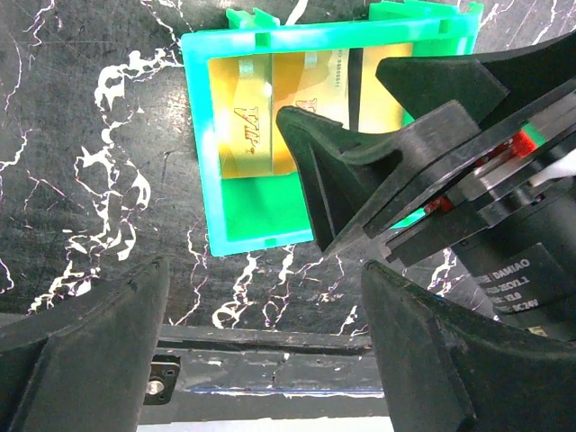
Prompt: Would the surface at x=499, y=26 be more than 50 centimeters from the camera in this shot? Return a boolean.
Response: false

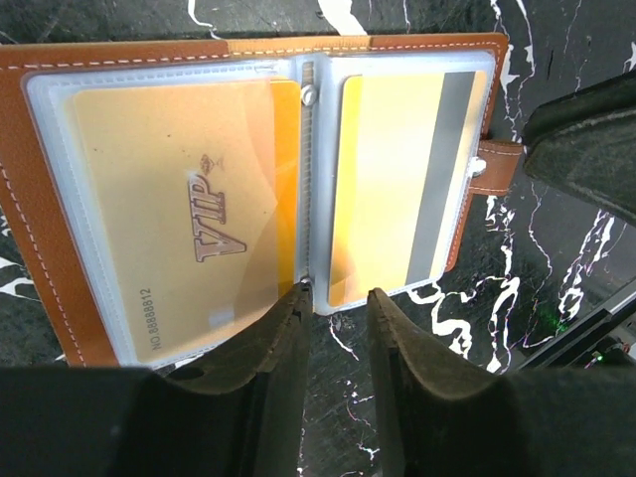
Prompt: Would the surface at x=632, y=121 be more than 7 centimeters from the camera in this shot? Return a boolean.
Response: true

